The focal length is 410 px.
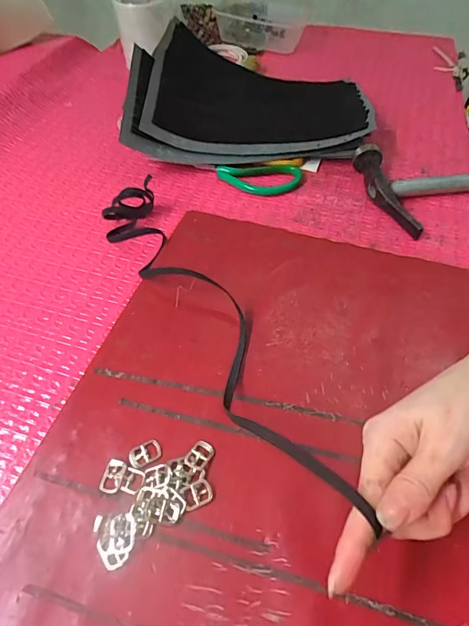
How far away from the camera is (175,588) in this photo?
0.772 feet

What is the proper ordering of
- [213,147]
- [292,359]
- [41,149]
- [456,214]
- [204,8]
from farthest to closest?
[204,8] → [41,149] → [213,147] → [456,214] → [292,359]

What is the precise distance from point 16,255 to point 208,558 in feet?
1.14

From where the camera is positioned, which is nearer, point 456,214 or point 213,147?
point 456,214

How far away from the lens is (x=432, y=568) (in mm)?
237

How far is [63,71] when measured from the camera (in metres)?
0.66

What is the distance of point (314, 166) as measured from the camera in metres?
0.49

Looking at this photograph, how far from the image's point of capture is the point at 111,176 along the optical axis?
507 millimetres

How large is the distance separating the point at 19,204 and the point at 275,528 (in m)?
0.44

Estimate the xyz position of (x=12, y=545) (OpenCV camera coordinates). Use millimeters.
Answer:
(-131, 138, 250)

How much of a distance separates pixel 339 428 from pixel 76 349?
22.5 centimetres

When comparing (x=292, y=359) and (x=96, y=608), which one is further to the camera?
(x=292, y=359)

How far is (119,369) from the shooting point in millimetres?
317

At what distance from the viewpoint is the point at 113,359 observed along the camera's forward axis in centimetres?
32.1

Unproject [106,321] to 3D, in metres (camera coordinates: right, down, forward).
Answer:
(-0.115, 0.007, 0.371)

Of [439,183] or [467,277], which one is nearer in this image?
[467,277]

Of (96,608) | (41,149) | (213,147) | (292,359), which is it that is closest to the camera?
(96,608)

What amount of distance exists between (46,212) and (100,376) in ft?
0.83

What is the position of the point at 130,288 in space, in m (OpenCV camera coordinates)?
(-0.100, -0.024, 0.395)

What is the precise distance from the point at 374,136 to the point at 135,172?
0.31 meters

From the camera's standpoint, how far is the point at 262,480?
0.870 feet

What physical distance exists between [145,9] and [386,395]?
25.37 inches

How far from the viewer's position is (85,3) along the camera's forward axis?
123.3 centimetres
